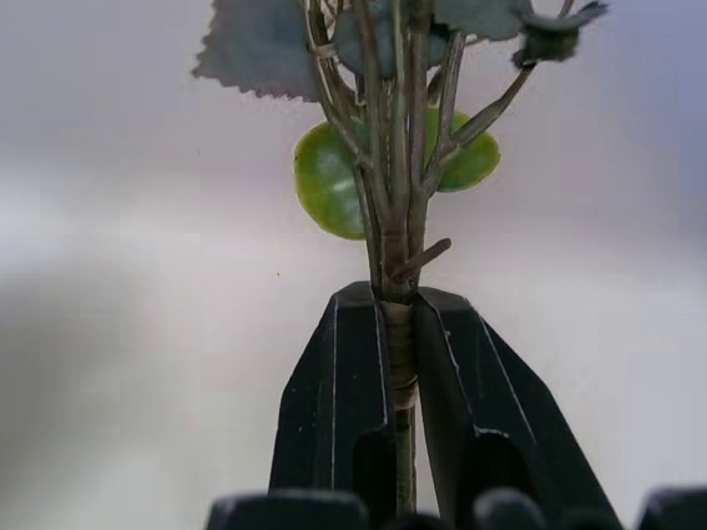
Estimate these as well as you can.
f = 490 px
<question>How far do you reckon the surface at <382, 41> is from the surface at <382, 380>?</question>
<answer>6 centimetres</answer>
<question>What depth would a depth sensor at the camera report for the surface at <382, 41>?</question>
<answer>8 centimetres</answer>
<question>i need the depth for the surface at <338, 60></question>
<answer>9 centimetres</answer>
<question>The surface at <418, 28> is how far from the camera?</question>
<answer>8 centimetres</answer>
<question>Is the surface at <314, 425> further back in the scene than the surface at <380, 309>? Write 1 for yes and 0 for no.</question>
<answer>0</answer>
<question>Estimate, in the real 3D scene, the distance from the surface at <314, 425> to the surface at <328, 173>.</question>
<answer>6 centimetres</answer>
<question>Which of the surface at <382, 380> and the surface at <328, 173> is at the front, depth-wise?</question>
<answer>the surface at <382, 380></answer>
